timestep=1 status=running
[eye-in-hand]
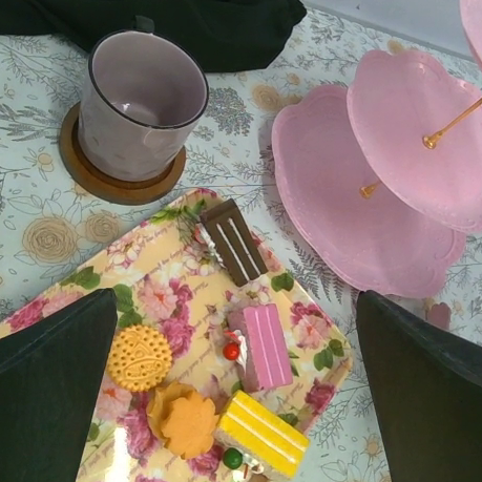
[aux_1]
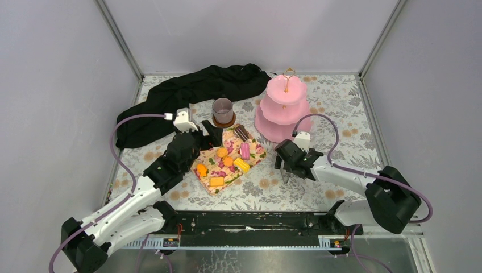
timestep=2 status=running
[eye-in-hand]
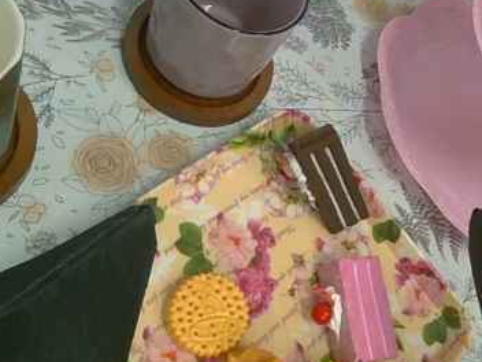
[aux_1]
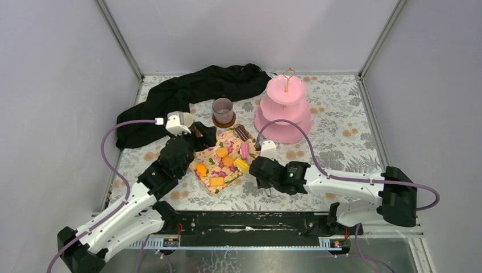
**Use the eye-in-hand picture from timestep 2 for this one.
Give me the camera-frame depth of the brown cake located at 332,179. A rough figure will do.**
16 in.

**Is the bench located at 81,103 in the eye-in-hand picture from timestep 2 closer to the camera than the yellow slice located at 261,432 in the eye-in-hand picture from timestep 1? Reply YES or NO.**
NO.

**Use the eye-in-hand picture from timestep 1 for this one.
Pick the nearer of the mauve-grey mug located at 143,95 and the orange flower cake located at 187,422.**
The orange flower cake.

